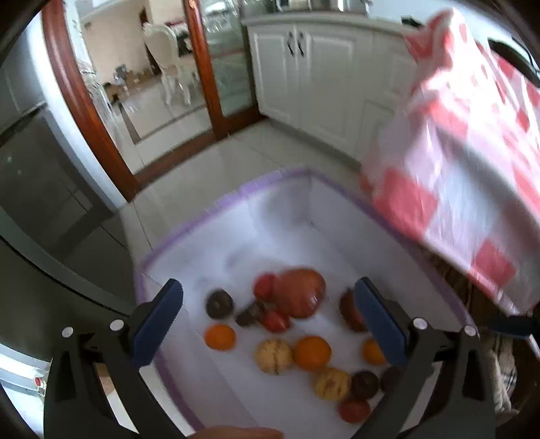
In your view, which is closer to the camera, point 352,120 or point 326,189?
point 326,189

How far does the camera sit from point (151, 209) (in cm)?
104.6

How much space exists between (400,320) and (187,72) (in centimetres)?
242.5

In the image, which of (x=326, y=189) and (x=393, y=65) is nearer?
(x=326, y=189)

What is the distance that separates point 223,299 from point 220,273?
2.09 inches

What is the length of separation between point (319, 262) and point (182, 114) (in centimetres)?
206.1

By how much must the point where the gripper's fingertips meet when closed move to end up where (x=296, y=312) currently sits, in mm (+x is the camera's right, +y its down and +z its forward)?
(30, 63, 79)

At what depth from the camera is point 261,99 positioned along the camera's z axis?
1.23 m

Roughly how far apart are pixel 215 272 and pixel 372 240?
215 millimetres

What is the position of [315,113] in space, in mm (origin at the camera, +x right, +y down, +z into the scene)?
(242, -567, 958)

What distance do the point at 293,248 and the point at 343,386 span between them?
0.21 m

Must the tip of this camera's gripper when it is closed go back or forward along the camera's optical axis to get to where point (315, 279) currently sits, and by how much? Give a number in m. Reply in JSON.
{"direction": "forward", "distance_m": 0.089}

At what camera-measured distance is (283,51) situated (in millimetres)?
795

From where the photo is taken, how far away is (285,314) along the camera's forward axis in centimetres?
23.3

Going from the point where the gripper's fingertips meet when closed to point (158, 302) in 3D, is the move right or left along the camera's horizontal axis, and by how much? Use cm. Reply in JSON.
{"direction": "left", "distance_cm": 5.0}

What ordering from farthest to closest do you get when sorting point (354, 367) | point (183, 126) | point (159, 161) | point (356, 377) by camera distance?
point (183, 126), point (159, 161), point (354, 367), point (356, 377)

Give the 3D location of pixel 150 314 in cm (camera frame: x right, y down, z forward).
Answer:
(-5.0, 3.9, 7.1)

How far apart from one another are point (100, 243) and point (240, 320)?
1.03 m

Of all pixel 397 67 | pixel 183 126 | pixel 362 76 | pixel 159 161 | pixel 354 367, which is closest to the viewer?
pixel 354 367

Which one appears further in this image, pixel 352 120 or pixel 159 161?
pixel 159 161

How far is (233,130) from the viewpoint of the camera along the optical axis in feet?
4.62

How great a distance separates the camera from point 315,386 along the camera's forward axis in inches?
6.93

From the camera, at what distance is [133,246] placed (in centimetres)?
91.5

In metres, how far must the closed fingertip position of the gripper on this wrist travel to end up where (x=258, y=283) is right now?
0.14

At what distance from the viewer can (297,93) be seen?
3.130ft

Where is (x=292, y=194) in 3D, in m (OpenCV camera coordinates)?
(0.030, -0.037, 0.272)

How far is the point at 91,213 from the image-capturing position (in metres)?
0.94
